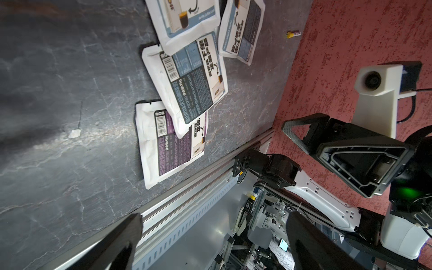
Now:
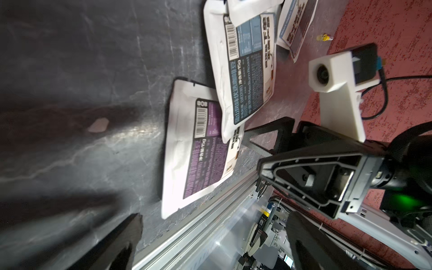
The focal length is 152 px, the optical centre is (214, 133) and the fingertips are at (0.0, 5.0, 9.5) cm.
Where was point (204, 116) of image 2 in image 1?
[163, 121]
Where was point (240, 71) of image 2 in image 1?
[183, 86]
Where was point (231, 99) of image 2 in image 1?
[178, 107]
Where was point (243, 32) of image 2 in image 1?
[180, 59]
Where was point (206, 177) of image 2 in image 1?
[175, 160]
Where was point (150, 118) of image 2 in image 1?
[111, 125]
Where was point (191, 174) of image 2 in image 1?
[161, 160]
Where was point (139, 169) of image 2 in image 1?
[108, 160]
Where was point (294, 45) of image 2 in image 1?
[242, 53]
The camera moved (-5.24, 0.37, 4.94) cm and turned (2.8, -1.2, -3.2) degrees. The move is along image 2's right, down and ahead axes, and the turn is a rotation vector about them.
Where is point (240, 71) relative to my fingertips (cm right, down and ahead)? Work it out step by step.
Match in image 1: (183, 86)
Lens distortion: small
Without the rotation = (183, 86) rotated by (-2.8, 1.2, 3.2) degrees = (189, 93)
Parallax in x = 189 - 240 = -51 px
Pixels from centre = 189 - 214 = -25 px
Depth = (focal length × move right - pixels from centre × move ahead) / parallax = (152 × (-5.24) - (-25) × 4.94) / (-51) = (-796.48 - (-123.5)) / (-51) = -672.98 / (-51) = 13.2 cm
Right of the camera ≈ 2.3 cm
Down from the camera ≈ -5.1 cm
Offset = (right, down, depth) - fingertips = (2.3, -5.1, 13.2) - (0.0, 5.0, 9.5) = (2.3, -10.1, 3.7) cm
Would the fingertips close on that exact spot? no
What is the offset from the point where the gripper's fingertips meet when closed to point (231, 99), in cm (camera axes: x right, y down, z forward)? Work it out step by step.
Match in image 1: (178, 107)
Lens distortion: small
Without the rotation = (178, 107) rotated by (-2.8, 1.2, 3.2) degrees = (183, 113)
Parallax in x = 183 - 231 = -48 px
Pixels from centre = 183 - 214 = -31 px
Depth = (focal length × move right - pixels from centre × move ahead) / parallax = (152 × (-5.24) - (-31) × 4.94) / (-48) = (-796.48 - (-153.14)) / (-48) = -643.34 / (-48) = 13.4 cm
Right of the camera = (x - centre x) × depth / focal length = (231 - 214) × 13.4 / 152 = 1.5 cm
Down from the camera = (y - centre y) × depth / focal length = (99 - 133) × 13.4 / 152 = -3.0 cm
Offset = (right, down, depth) - fingertips = (1.5, -3.0, 13.4) - (0.0, 5.0, 9.5) = (1.5, -8.0, 3.9) cm
Would the fingertips close on that exact spot? no
